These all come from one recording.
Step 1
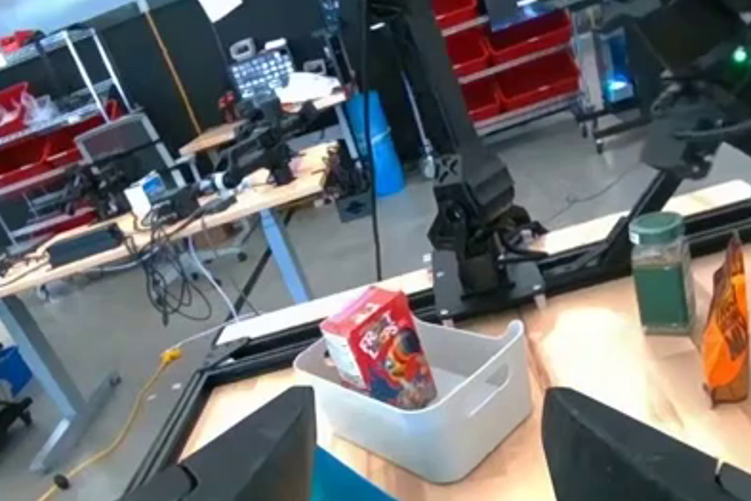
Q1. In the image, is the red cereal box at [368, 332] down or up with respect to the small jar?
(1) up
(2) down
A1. (2)

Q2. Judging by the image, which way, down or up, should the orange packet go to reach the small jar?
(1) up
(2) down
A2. (1)

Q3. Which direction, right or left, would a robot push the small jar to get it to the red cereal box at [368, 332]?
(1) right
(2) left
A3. (2)

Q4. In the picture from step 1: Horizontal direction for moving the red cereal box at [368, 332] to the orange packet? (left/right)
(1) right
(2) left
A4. (1)

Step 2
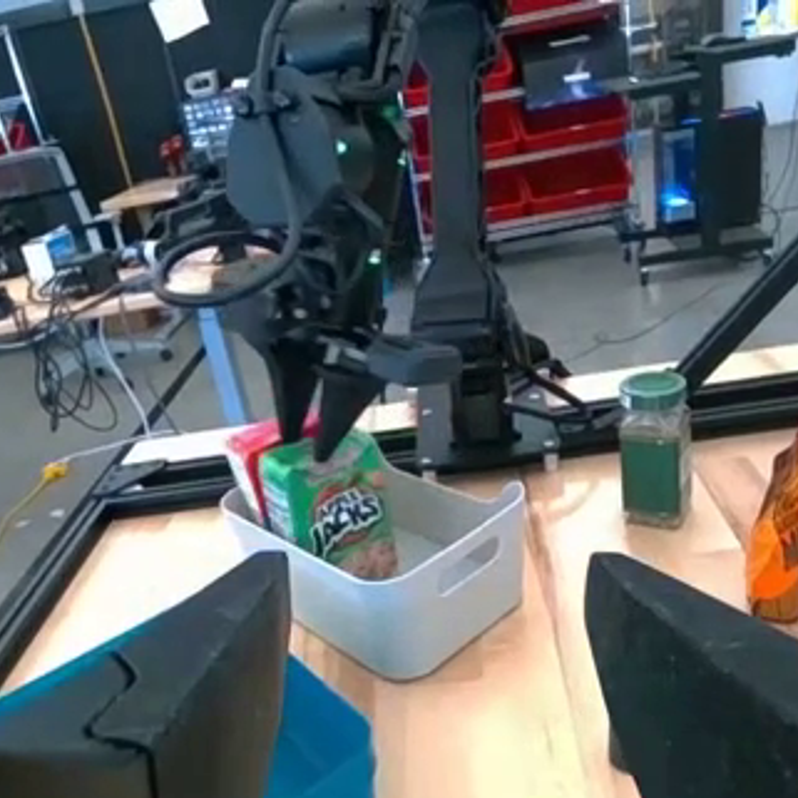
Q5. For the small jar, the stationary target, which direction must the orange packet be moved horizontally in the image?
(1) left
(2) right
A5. (1)

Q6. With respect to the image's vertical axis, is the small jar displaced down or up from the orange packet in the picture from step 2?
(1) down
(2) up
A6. (2)

